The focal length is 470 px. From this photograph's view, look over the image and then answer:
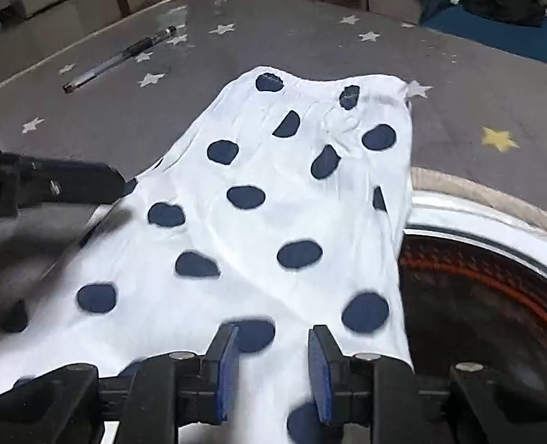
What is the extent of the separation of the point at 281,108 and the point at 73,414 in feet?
0.842

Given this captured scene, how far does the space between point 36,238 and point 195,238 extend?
0.118m

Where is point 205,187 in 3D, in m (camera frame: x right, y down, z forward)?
(-0.039, -0.020, 0.265)

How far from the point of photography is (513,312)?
192 mm

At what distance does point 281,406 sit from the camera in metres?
0.151

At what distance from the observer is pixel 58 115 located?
40.0 centimetres

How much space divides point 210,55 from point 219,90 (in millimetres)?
80

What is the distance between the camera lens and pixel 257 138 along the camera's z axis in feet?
0.950

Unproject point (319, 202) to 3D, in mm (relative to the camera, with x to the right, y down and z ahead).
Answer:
(24, -11, 245)

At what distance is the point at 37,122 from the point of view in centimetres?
40.0

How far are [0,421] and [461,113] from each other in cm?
31.9

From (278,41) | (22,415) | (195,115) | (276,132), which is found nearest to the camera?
(22,415)

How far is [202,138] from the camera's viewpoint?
11.47 inches

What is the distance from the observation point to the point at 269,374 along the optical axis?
165 millimetres

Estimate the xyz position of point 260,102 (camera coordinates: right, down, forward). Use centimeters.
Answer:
(-0.9, -8.0, 30.3)

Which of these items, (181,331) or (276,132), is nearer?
(181,331)

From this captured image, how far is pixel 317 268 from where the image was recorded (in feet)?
0.704

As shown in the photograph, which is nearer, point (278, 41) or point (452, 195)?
point (452, 195)

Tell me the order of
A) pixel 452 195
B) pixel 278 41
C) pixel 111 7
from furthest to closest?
pixel 111 7, pixel 278 41, pixel 452 195

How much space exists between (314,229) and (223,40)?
30.5cm

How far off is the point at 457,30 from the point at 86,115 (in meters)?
1.078

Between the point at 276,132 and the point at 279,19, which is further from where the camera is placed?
the point at 279,19

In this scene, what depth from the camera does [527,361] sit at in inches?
6.85
